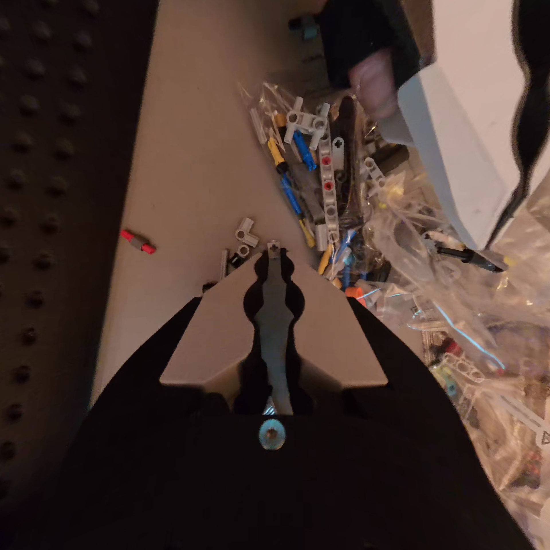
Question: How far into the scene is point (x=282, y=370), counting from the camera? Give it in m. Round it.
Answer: 0.16 m

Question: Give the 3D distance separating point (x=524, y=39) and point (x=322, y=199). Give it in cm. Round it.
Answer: 9 cm

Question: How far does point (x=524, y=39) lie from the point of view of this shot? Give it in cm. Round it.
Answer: 7 cm

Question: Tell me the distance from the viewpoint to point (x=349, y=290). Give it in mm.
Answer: 145 mm

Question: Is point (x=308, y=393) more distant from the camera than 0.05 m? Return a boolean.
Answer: true

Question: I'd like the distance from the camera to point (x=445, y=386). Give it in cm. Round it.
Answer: 15 cm

